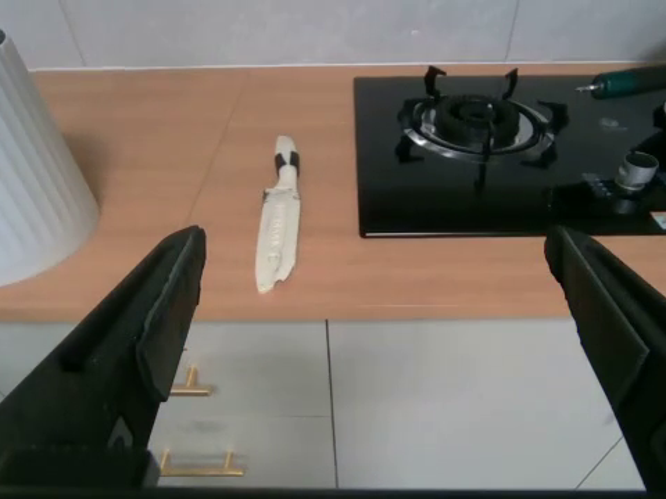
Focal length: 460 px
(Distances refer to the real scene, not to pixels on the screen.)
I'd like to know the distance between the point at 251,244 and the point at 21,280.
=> approx. 21.9 centimetres
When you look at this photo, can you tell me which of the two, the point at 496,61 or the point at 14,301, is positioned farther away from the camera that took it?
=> the point at 496,61
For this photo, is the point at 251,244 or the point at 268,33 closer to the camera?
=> the point at 251,244
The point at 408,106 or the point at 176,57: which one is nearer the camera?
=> the point at 408,106
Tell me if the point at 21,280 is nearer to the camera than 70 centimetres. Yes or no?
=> yes
